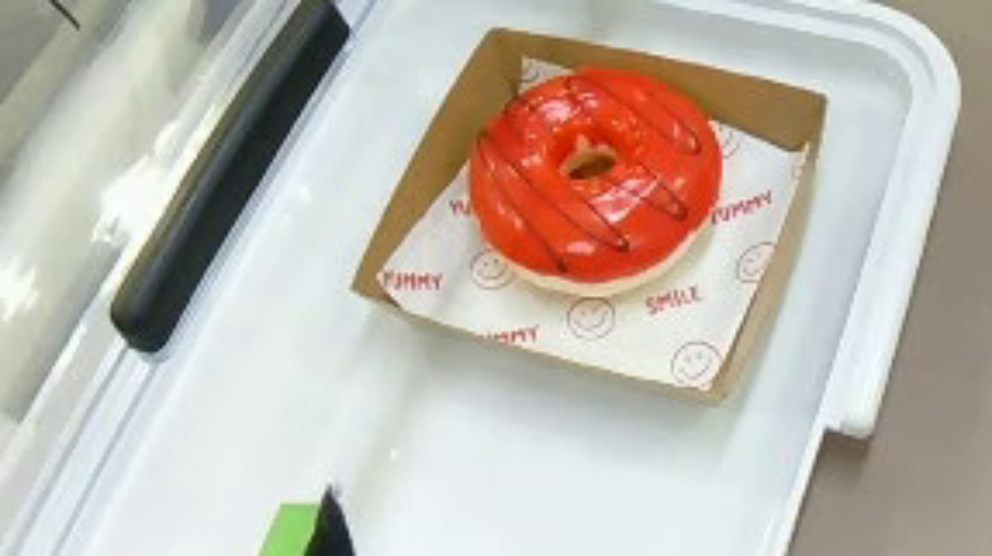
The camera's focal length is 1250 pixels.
How wide is the red-glazed donut at column 592, row 174, so I know how far to open the claw in centimeters?
~9.1 cm
Can you tell how far the red-glazed donut at column 592, row 174 is from the camera in centimeters?
~45.9 cm
